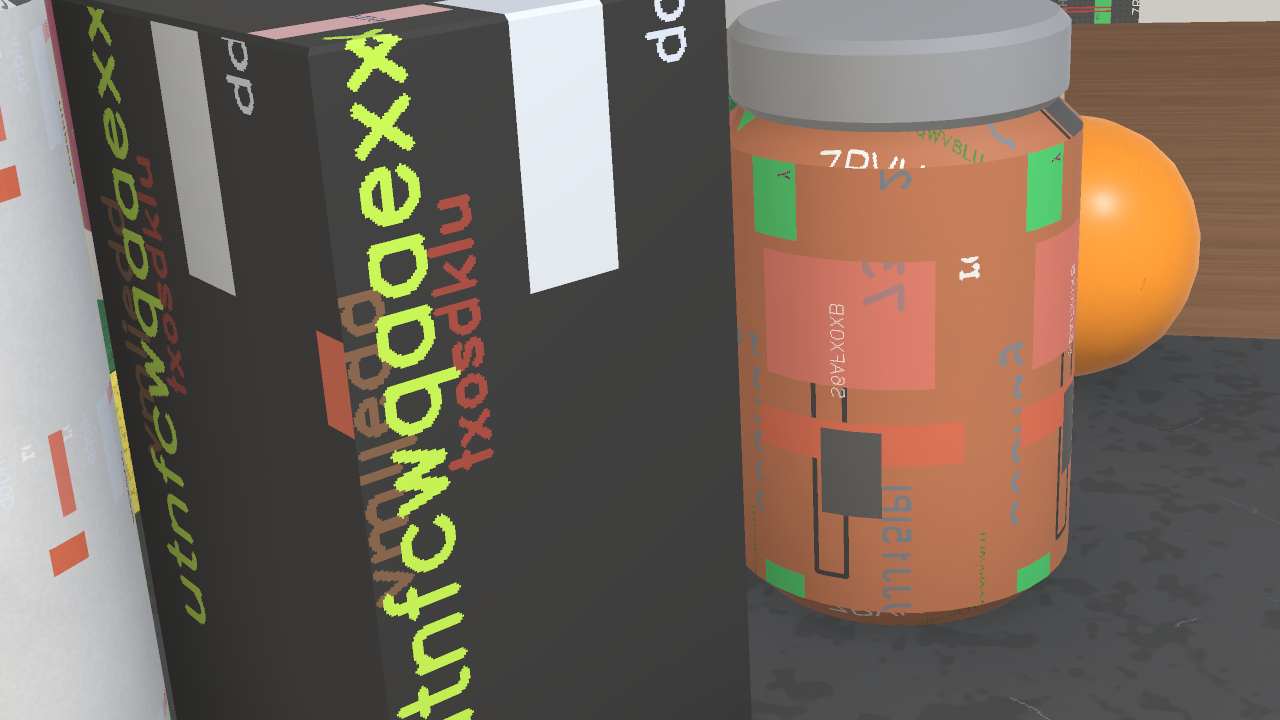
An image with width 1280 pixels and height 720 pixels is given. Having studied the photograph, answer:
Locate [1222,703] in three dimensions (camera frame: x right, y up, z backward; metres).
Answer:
(0.097, -0.057, -0.283)

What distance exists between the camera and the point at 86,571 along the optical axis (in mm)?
250

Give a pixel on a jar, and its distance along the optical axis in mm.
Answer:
[905,300], 284 mm

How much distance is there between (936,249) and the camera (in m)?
0.281

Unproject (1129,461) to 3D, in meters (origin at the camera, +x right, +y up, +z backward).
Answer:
(0.108, -0.022, -0.375)

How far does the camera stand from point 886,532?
300 mm

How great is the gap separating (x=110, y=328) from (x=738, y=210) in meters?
0.108

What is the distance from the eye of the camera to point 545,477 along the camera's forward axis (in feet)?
0.751

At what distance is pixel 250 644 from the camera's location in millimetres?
256

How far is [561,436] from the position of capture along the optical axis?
229 mm

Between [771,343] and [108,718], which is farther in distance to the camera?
[771,343]

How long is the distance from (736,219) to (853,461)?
4.7 cm

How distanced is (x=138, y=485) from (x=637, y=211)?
0.104 meters

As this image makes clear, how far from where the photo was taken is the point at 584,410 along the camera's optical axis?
9.07 inches

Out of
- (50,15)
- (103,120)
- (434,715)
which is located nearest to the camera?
(434,715)

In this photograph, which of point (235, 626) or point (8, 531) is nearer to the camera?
point (8, 531)

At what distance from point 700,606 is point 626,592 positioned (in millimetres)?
15

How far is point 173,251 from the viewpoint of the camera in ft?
0.784
